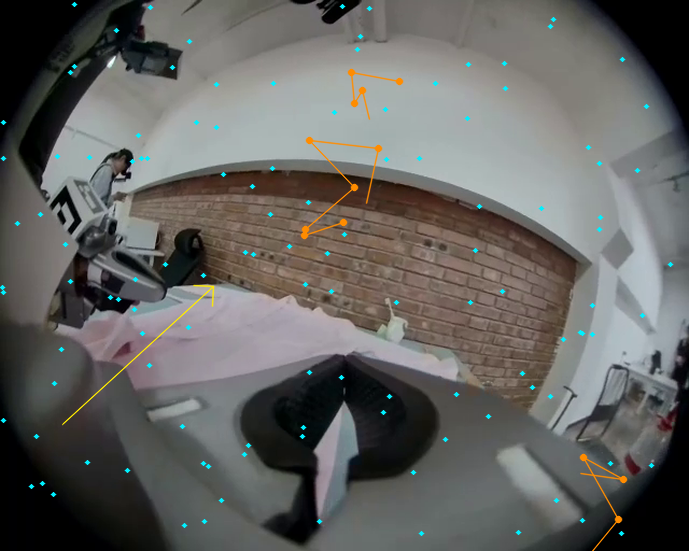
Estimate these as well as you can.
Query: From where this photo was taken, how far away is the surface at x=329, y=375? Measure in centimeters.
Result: 8.7
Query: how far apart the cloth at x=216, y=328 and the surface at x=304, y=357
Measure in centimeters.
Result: 25.3
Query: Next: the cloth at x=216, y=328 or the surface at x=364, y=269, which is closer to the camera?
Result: cloth at x=216, y=328
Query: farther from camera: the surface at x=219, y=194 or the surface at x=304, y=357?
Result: surface at x=219, y=194
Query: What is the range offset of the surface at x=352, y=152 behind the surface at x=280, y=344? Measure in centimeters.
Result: 19.1
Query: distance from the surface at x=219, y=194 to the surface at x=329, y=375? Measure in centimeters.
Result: 131.1
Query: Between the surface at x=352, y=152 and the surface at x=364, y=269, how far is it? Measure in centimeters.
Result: 50.8
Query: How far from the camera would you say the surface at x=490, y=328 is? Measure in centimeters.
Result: 60.9
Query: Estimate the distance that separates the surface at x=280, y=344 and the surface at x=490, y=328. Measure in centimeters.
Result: 89.8
